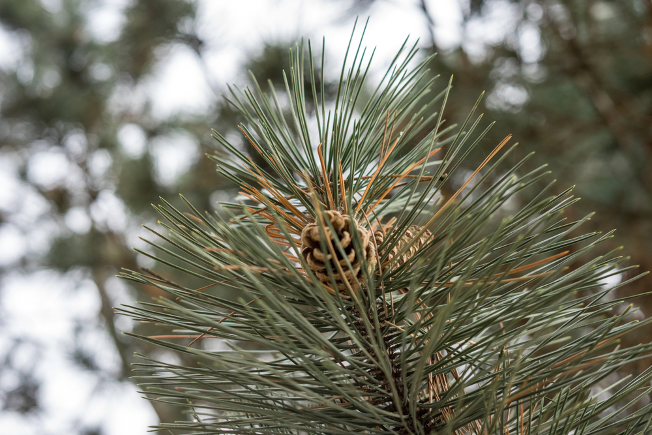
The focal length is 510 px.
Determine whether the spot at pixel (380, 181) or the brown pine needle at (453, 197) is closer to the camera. brown pine needle at (453, 197)
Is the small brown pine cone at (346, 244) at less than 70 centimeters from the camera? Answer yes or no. Yes
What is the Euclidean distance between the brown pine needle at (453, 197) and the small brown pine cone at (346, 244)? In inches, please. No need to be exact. 3
